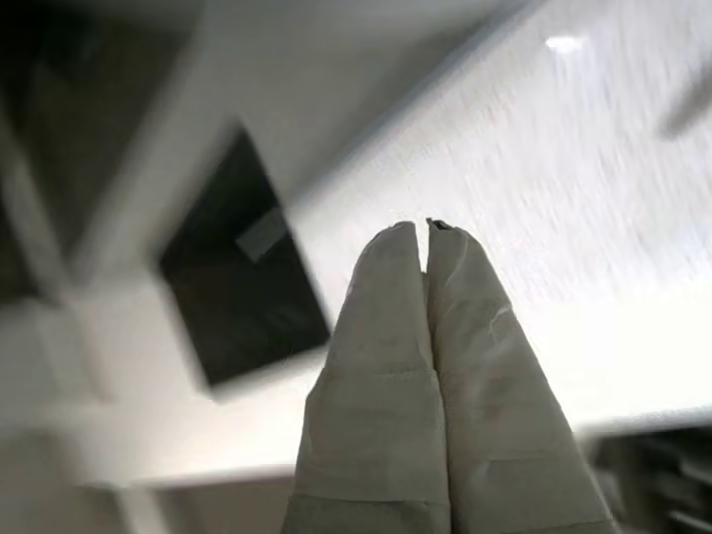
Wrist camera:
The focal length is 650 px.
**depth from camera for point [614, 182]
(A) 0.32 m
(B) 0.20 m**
(A)

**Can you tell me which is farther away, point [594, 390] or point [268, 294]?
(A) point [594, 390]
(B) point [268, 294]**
(B)

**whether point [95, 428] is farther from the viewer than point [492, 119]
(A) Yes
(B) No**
(A)

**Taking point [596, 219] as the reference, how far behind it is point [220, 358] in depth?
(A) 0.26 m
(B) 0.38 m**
(B)

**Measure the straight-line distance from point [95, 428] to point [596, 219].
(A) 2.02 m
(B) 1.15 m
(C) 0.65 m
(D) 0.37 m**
(B)

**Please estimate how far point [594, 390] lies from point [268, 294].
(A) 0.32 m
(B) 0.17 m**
(A)

